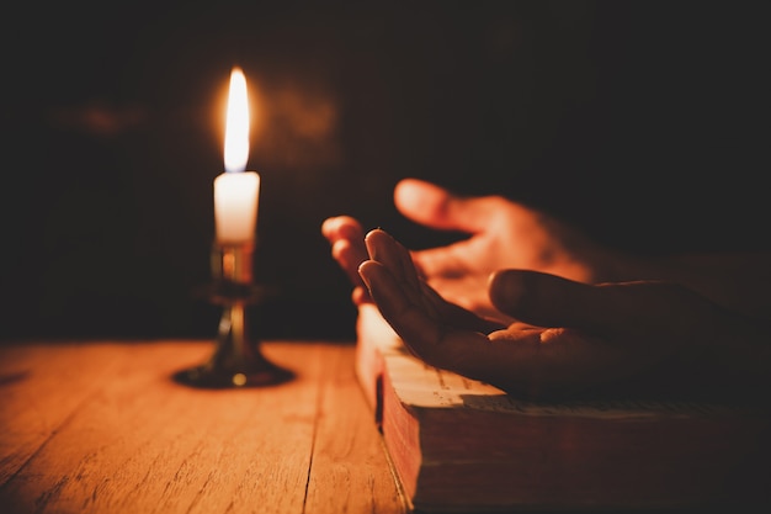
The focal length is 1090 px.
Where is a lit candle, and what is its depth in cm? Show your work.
Pixel: (235, 175)
Edge pixels: (235, 244), (238, 68)
Size in the image = √((238 − 235)² + (244 − 68)²) = 176 px
Physical size ≈ 8.5 cm
Depth = focal length × physical size ÷ size in the image = 1090 × 8.5 ÷ 176 = 52.6 cm
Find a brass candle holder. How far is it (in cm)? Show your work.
Pixel: (234, 328)
Edge pixels: (234, 245), (234, 387)
Size in the image = 387 − 245 = 142 px
Physical size ≈ 7.0 cm
Depth = focal length × physical size ÷ size in the image = 1090 × 7.0 ÷ 142 = 53.7 cm
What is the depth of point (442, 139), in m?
0.676
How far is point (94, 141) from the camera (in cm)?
65.6
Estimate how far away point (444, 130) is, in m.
0.675
